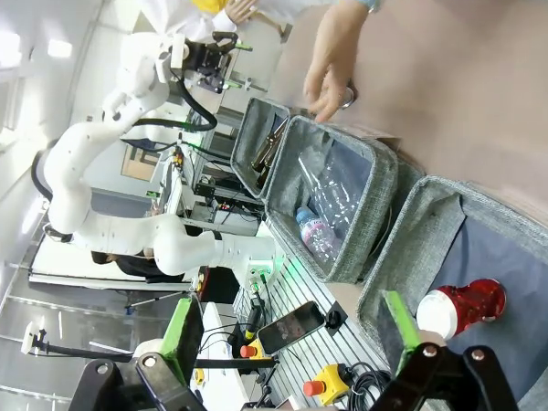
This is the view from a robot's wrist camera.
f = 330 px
Q: depth from camera for the red can at (x=464, y=304)
Answer in mm.
A: 263
Q: Let me know the depth of point (x=19, y=300). Answer in mm.
A: 2665
Q: Compare point (x=465, y=311) with point (x=434, y=17): which one is closer to the camera?
A: point (x=465, y=311)
Q: Roughly how far is the red can at (x=464, y=304) from point (x=500, y=115) in the actual scene? Answer in mm.
A: 259
Q: So which is further, point (x=497, y=376) or point (x=212, y=397)?
A: point (x=212, y=397)
Q: Tell me how far into the scene point (x=500, y=115) sits, measured from the camera. Answer in mm.
A: 352
